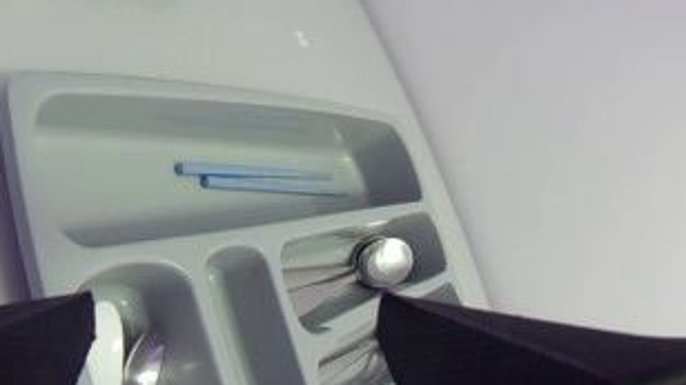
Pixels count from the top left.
point (283, 172) camera distance ... 0.38 m
the organizer @ (219, 130) camera distance ... 0.31 m
point (277, 170) camera distance ... 0.37 m
point (542, 121) camera distance ... 0.68 m
point (194, 208) camera distance ... 0.28 m
